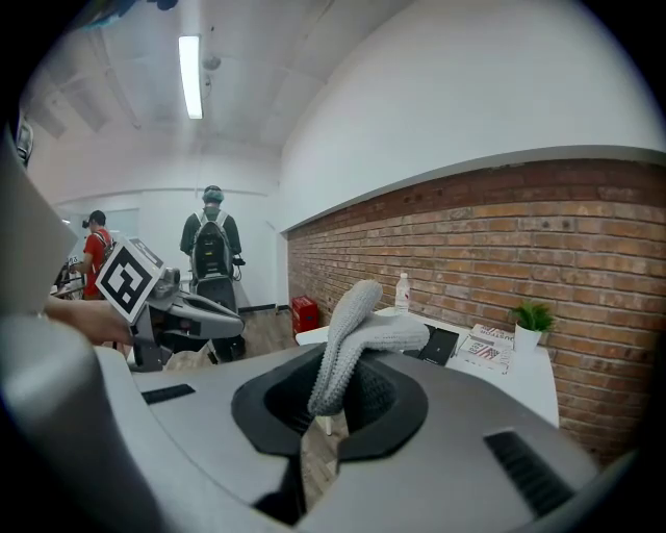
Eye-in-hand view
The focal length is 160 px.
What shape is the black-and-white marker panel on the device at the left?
Square
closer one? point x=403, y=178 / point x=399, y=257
point x=403, y=178
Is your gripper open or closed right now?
My gripper is closed around a grey knitted item.
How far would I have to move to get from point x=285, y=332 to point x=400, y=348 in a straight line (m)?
2.22
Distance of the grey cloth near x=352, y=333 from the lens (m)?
0.09
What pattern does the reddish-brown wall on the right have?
Brick
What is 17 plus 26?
It's 43
